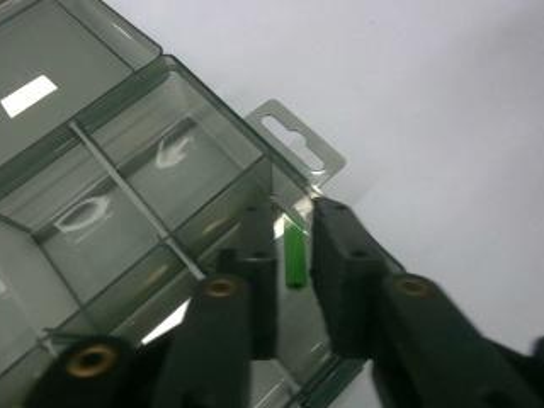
camera to the box at pixel (158, 160) distance pls around 7.0 inches
camera to point (92, 72) distance pls around 7.8 inches
camera to point (378, 53) distance pls around 7.8 inches
camera to point (315, 361) distance pls around 5.7 inches
camera to point (352, 70) distance pls around 7.7 inches
camera to point (400, 45) distance pls around 7.9 inches
